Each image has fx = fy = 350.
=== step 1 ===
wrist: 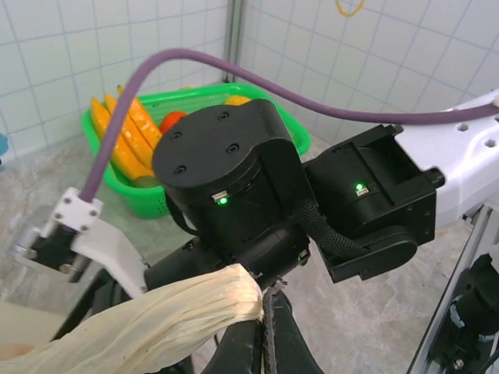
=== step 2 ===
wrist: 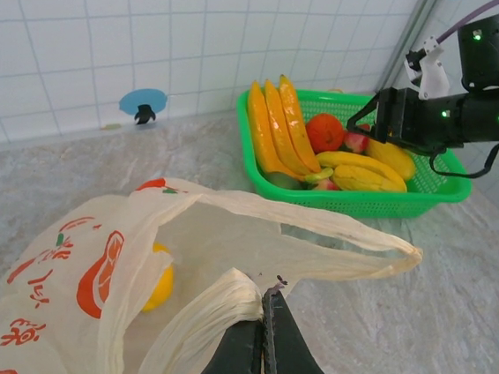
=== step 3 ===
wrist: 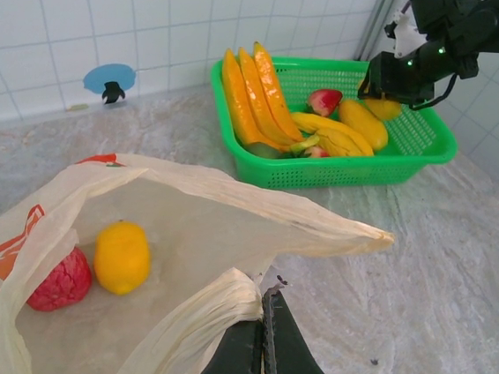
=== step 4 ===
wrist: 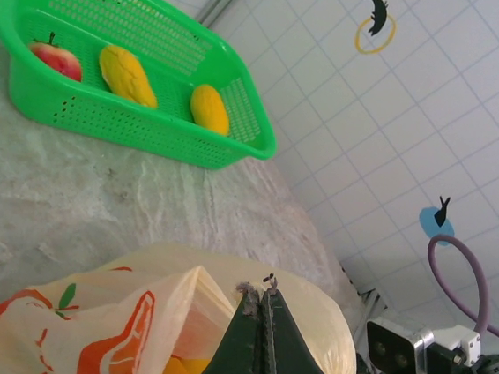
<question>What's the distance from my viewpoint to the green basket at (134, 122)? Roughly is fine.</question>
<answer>39 cm.</answer>
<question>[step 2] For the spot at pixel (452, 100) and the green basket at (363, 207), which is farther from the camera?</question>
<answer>The green basket at (363, 207).</answer>
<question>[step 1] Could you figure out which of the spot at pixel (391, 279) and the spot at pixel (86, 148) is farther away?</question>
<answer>The spot at pixel (86, 148).</answer>
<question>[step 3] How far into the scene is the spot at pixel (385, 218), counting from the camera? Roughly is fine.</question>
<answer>54 cm.</answer>
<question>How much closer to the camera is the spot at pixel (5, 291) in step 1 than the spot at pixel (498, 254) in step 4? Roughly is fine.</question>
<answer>16 cm.</answer>
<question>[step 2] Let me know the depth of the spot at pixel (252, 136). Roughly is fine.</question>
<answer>60 cm.</answer>
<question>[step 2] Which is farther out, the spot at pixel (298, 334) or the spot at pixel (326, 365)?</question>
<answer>The spot at pixel (326, 365).</answer>
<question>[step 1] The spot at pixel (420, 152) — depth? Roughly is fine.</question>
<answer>21 cm.</answer>
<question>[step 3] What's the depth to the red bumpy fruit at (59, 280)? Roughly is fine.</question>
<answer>35 cm.</answer>
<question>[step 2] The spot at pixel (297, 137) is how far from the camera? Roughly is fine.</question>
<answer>62 cm.</answer>
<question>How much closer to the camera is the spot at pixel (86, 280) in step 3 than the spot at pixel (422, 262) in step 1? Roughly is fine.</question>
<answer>22 cm.</answer>
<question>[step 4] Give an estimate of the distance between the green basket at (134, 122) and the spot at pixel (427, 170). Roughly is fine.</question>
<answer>55 cm.</answer>
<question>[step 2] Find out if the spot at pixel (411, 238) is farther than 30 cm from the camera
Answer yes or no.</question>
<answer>Yes.</answer>
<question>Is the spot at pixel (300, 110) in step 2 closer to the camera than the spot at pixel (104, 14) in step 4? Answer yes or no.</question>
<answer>No.</answer>
